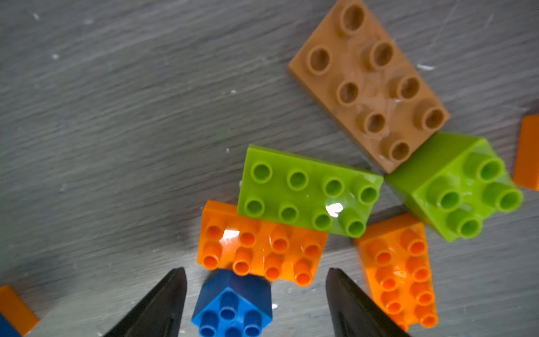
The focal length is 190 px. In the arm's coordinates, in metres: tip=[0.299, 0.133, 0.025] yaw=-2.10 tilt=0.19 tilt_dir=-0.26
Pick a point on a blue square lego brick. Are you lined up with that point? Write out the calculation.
Blue square lego brick: pixel (233, 309)
Going straight down, the gripper lands at: (264, 277)
Offset right in the picture ≈ -0.015 m
Offset up in the picture ≈ -0.011 m
Picture right, in the arm's axes = (cos(yaw), sin(yaw)) = (cos(-2.10), sin(-2.10)) = (-0.505, -0.863)
Picture up, in the arm's axes = (-sin(yaw), cos(yaw)) = (0.863, -0.505)
Move = offset right × picture right + offset up × picture up = -0.015 × (-0.505, -0.863) + (-0.011) × (0.863, -0.505) = (-0.002, 0.018) m
New position = tip + move = (0.299, 0.133) + (-0.002, 0.018) = (0.297, 0.151) m
Length of the move = √((-0.002)² + 0.018²) = 0.018 m
Lined up (within 0.02 m)? 0.018 < 0.02, so yes
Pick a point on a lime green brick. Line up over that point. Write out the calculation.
Lime green brick: pixel (304, 192)
Going straight down, the gripper lands at: (264, 277)
Offset right in the picture ≈ 0.018 m
Offset up in the picture ≈ 0.043 m
Picture right, in the arm's axes = (cos(yaw), sin(yaw)) = (cos(-2.10), sin(-2.10)) = (-0.505, -0.863)
Picture up, in the arm's axes = (-sin(yaw), cos(yaw)) = (0.863, -0.505)
Move = offset right × picture right + offset up × picture up = 0.018 × (-0.505, -0.863) + 0.043 × (0.863, -0.505) = (0.028, -0.037) m
New position = tip + move = (0.299, 0.133) + (0.028, -0.037) = (0.327, 0.096) m
Length of the move = √(0.028² + (-0.037)²) = 0.046 m
Lined up before moving (within 0.02 m)? 0.046 ≥ 0.02, so no
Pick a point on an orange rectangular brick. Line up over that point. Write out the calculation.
Orange rectangular brick: pixel (351, 66)
Going straight down, the gripper lands at: (264, 277)
Offset right in the picture ≈ 0.032 m
Offset up in the picture ≈ 0.090 m
Picture right, in the arm's axes = (cos(yaw), sin(yaw)) = (cos(-2.10), sin(-2.10)) = (-0.505, -0.863)
Picture up, in the arm's axes = (-sin(yaw), cos(yaw)) = (0.863, -0.505)
Move = offset right × picture right + offset up × picture up = 0.032 × (-0.505, -0.863) + 0.090 × (0.863, -0.505) = (0.062, -0.073) m
New position = tip + move = (0.299, 0.133) + (0.062, -0.073) = (0.361, 0.060) m
Length of the move = √(0.062² + (-0.073)²) = 0.096 m
Lined up before moving (within 0.02 m)? 0.096 ≥ 0.02, so no
